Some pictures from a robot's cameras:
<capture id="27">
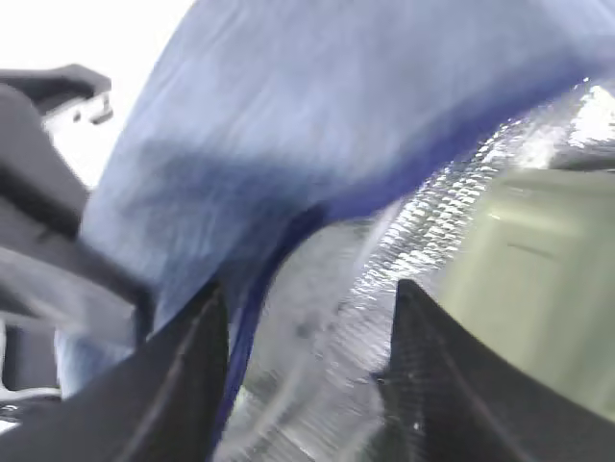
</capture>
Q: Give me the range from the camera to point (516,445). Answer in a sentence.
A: The image puts point (516,445) at a depth of 58 millimetres.
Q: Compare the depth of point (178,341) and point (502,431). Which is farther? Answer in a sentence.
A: In terms of distance to the camera, between point (178,341) and point (502,431) the larger belongs to point (178,341).
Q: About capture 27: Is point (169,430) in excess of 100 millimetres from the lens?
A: no
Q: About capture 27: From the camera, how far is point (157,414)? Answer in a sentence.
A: Point (157,414) sits 70 millimetres from the camera.
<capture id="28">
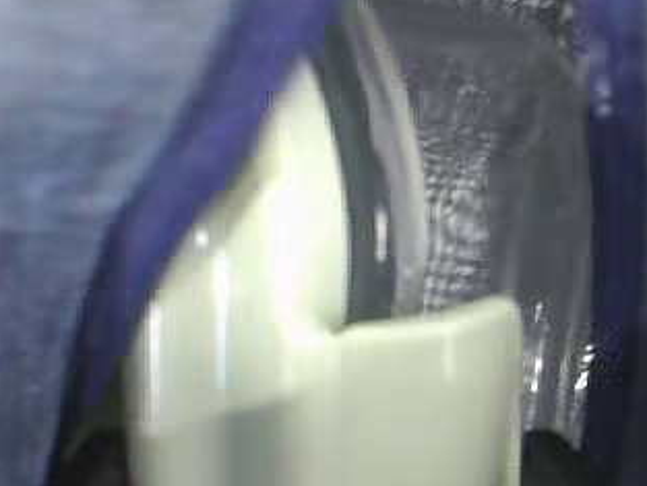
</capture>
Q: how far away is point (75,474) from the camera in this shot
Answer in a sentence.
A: The depth at point (75,474) is 102 millimetres.
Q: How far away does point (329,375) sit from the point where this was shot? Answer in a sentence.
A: Point (329,375) sits 95 millimetres from the camera.
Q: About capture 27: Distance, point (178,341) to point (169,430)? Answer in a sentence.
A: Point (178,341) and point (169,430) are 16 millimetres apart.
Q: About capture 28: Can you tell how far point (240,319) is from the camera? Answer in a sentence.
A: By my estimate, point (240,319) is 95 millimetres from the camera.
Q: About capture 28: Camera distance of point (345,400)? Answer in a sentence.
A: The range from the camera to point (345,400) is 95 millimetres.
